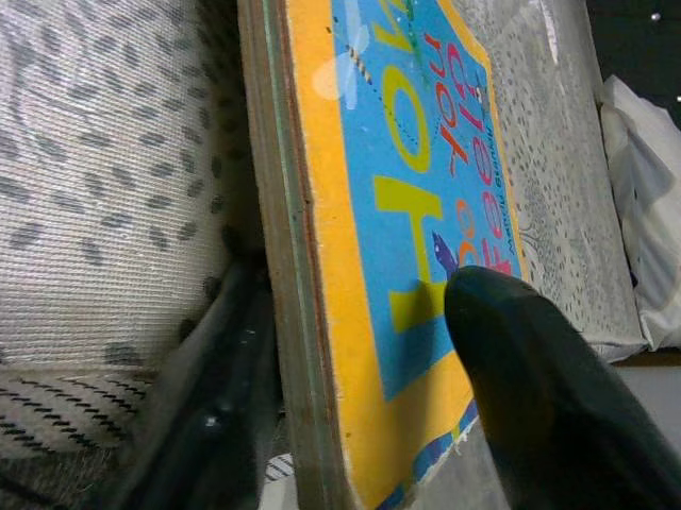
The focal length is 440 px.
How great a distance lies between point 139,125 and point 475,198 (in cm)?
12.3

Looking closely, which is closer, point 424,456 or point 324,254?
point 324,254

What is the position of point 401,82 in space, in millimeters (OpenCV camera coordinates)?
(17, -51, 127)

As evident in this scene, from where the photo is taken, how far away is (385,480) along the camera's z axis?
7.9 centimetres

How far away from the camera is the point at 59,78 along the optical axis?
7.3cm

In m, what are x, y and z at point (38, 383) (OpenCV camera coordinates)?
(-0.046, 0.019, 0.064)

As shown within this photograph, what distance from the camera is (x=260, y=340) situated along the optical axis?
0.07 meters

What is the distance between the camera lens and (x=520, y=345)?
68 mm

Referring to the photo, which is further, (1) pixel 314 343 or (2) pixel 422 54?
(2) pixel 422 54

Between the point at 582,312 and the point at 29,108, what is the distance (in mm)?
372

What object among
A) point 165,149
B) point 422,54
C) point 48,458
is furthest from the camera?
point 422,54

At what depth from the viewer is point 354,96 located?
0.325ft

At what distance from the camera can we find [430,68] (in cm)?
15.3

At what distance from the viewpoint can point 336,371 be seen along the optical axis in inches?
2.85

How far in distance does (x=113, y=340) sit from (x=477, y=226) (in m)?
0.13

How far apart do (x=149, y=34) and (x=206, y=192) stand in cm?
3.4

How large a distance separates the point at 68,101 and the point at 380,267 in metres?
0.07

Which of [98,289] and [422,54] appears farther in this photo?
[422,54]

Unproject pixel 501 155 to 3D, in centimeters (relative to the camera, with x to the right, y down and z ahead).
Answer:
(8.4, -5.2, 22.7)

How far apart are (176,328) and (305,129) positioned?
4.4 centimetres

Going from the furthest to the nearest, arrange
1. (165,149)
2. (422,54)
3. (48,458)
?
(422,54) → (165,149) → (48,458)

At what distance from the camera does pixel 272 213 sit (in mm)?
79

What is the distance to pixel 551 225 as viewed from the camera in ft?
1.04
